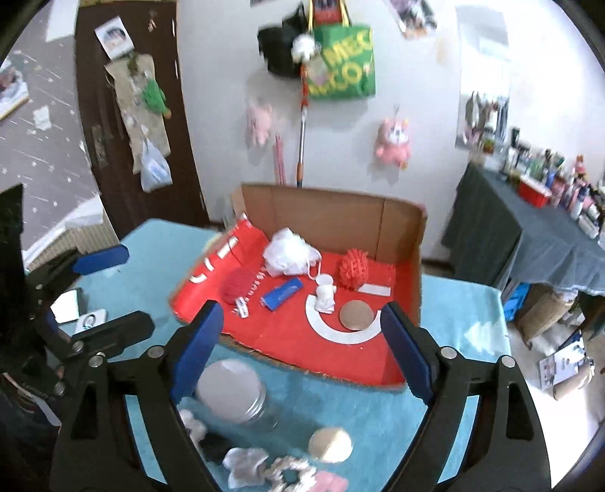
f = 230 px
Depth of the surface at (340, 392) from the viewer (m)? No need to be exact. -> 0.26 meters
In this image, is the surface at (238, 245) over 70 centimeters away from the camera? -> no
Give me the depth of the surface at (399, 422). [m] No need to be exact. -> 0.21 meters
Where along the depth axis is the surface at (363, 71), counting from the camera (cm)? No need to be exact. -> 77 centimeters
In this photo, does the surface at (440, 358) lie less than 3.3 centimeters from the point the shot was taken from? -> no
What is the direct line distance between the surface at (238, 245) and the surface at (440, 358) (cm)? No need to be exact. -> 44 centimeters
